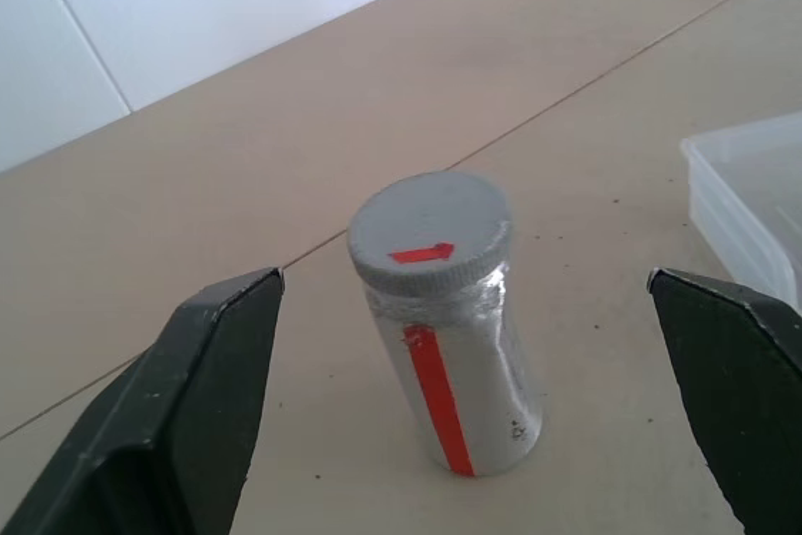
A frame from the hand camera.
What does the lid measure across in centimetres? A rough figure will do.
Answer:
approx. 5 cm
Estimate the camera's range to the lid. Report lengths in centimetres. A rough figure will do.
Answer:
approx. 16 cm
